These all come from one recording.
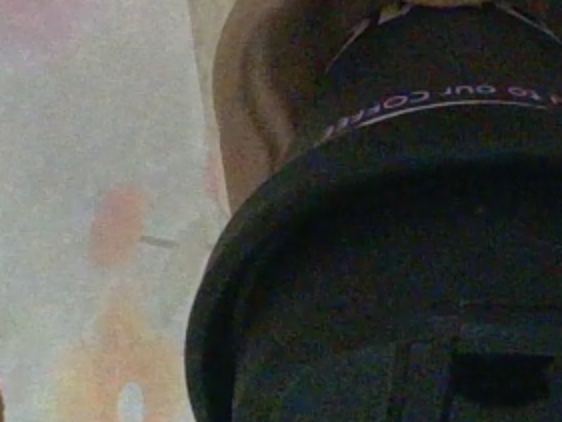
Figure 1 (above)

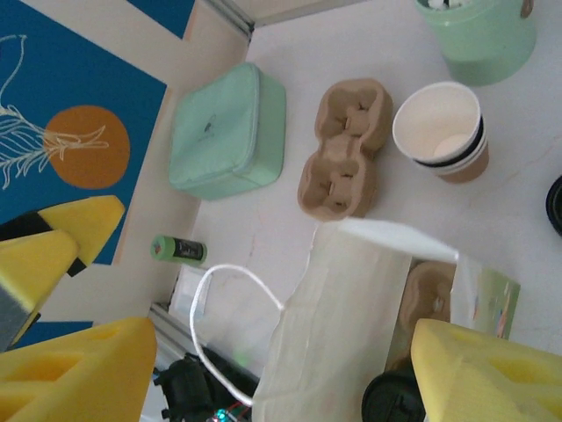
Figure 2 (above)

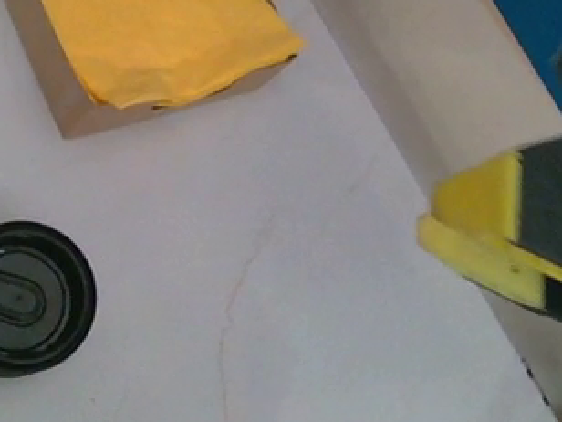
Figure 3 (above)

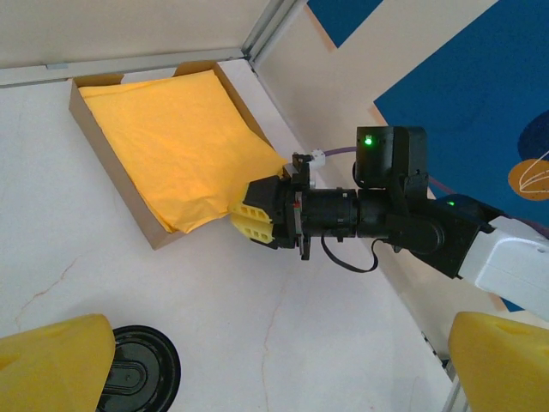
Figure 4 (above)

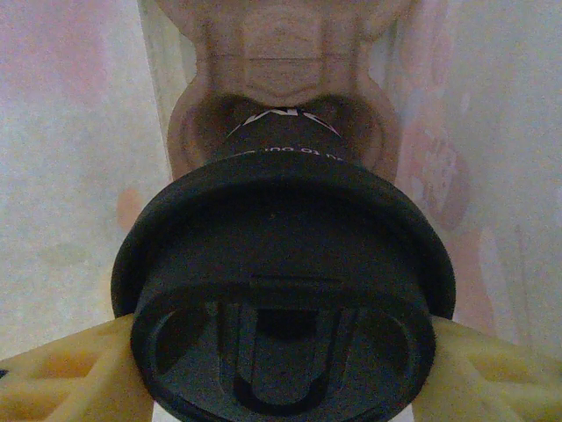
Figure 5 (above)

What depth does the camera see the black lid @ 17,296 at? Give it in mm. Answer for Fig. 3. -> About 424 mm
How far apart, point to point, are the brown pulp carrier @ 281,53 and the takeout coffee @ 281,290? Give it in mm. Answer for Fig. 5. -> About 110 mm
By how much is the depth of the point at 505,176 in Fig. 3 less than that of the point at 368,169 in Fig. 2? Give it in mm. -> 193 mm
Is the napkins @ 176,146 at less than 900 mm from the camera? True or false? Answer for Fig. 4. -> True
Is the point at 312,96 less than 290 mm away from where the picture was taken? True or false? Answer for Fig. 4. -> False
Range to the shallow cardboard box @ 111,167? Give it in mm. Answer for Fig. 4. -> About 391 mm
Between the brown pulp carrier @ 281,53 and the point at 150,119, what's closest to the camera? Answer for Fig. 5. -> The brown pulp carrier @ 281,53
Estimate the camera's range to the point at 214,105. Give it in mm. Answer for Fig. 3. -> About 611 mm
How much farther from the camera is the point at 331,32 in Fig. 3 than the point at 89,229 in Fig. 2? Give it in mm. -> 510 mm
